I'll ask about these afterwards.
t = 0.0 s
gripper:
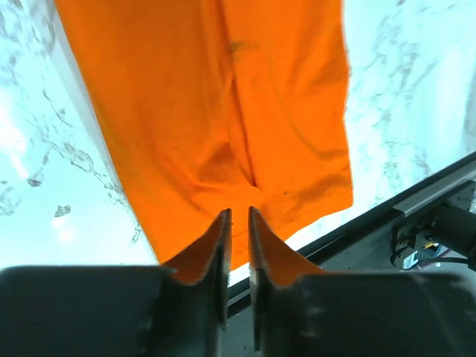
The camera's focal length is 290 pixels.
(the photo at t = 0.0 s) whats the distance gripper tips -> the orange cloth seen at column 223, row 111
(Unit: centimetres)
10.0 cm
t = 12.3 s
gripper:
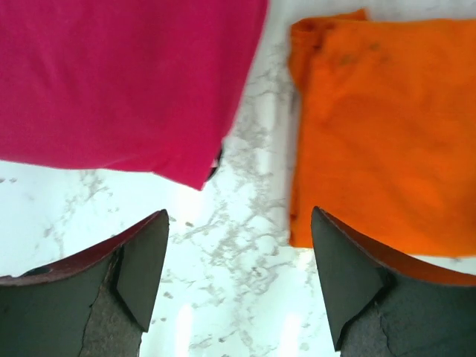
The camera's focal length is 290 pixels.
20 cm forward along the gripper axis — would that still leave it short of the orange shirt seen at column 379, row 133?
No
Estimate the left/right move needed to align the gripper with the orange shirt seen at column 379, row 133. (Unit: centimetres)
11.1 cm to the right
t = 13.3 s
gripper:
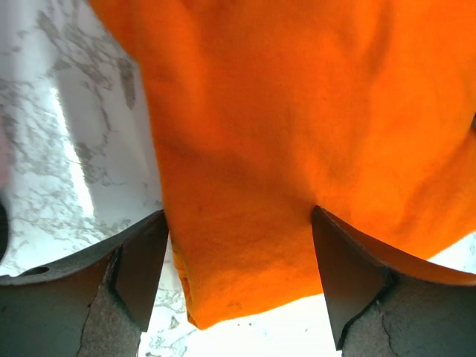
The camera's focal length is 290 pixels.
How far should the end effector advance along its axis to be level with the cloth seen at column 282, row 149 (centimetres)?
1.3 cm
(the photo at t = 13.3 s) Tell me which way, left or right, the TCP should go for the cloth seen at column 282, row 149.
Right
